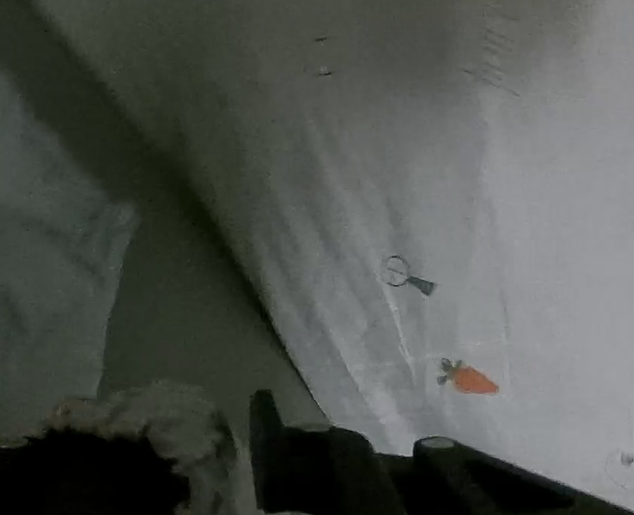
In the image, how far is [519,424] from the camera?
52.4 cm

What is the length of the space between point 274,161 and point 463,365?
0.248 metres

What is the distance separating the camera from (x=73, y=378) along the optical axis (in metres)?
0.334

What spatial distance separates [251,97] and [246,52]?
1.44 inches

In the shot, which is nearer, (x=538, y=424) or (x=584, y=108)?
(x=584, y=108)

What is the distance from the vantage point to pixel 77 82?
1.544ft

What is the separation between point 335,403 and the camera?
22.21 inches

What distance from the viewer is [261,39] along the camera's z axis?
424 mm

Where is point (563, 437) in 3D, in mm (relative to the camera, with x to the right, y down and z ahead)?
(250, 175, 517)

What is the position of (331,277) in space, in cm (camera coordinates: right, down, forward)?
(1.3, 1.7, 49.9)

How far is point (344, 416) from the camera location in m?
0.568

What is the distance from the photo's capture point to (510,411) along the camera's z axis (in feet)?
1.704

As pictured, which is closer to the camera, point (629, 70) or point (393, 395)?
point (629, 70)

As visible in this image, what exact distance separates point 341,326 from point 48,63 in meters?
0.351

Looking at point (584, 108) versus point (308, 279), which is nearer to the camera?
point (584, 108)

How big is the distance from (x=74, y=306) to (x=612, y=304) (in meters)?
0.412

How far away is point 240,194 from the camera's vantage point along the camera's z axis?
1.595 ft

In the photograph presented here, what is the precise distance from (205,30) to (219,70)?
0.116 feet

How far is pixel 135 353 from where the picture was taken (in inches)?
15.74

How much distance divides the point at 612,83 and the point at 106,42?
411 mm

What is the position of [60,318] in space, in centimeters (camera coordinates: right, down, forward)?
(-16.4, 4.0, 34.3)
